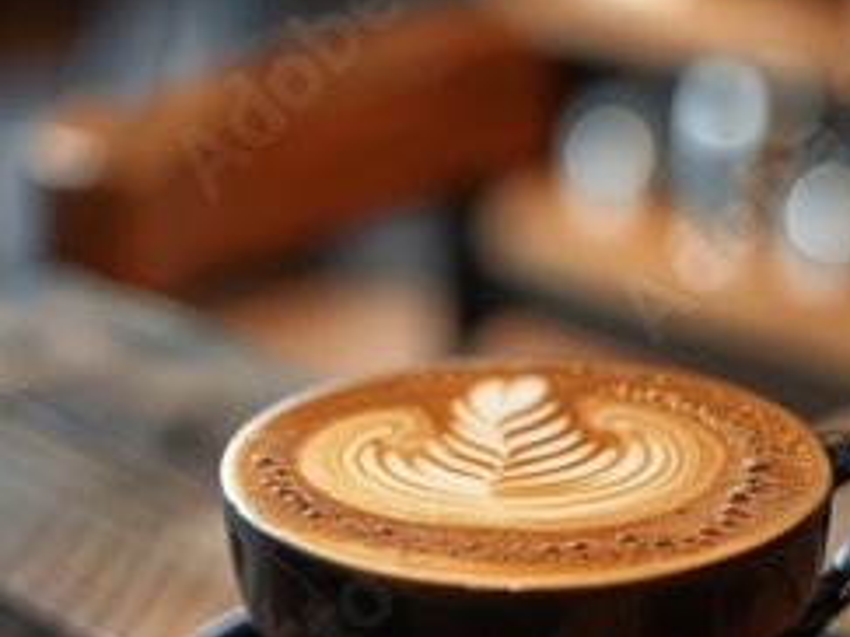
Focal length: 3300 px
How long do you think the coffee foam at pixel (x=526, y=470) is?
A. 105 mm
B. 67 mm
A.
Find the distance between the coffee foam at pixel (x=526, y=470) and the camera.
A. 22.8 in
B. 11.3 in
A.
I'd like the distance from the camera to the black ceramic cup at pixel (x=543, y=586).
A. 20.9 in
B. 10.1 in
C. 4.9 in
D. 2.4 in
A.
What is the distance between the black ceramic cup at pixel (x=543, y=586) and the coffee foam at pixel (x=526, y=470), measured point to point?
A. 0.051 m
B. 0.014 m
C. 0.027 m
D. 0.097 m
A.
